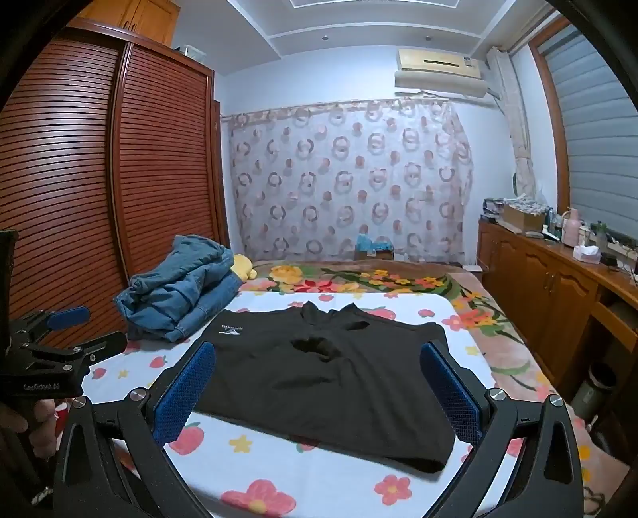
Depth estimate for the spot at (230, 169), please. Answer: Close to 210cm.
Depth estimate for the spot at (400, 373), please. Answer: Close to 29cm.
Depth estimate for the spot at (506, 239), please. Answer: Close to 137cm.
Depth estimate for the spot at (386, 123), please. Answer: Close to 175cm.
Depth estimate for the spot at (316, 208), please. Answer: Close to 210cm.
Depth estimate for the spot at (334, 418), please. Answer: Close to 23cm.
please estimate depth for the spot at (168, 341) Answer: Roughly 38cm.
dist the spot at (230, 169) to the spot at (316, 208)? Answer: My estimate is 91cm.
